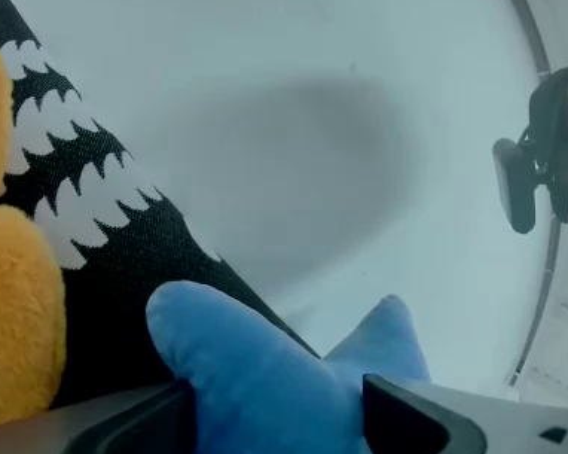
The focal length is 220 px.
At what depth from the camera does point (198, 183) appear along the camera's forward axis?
0.179 metres

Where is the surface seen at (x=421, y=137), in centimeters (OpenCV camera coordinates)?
(19.2, -13.2, 28.9)

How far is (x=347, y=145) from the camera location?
0.237 meters

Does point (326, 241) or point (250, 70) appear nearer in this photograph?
point (250, 70)

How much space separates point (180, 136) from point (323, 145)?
13.3 cm

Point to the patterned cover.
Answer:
[92, 201]

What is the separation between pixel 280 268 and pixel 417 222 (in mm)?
222

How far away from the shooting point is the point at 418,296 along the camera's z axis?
0.333 metres

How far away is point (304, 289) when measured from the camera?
232 mm

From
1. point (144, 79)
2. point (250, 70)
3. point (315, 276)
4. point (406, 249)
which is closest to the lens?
point (144, 79)

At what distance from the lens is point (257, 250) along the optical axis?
206mm

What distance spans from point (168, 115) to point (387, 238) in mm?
273

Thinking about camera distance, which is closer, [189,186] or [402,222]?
[189,186]

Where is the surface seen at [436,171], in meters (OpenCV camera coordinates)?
(0.232, -0.092, 0.312)

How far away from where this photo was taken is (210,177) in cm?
18.3

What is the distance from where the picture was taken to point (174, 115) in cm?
16.6

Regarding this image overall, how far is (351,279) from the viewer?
261mm

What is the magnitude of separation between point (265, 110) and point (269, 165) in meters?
0.050
